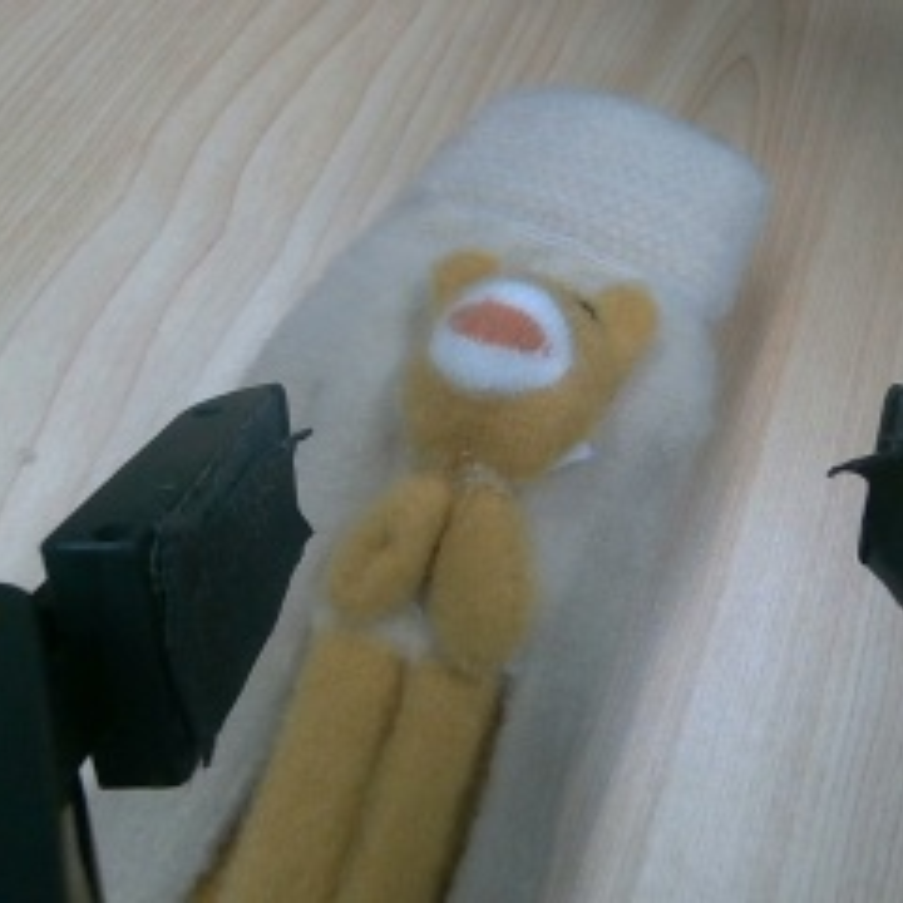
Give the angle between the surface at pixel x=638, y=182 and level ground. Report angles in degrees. 1 degree
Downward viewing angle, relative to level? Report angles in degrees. 65 degrees
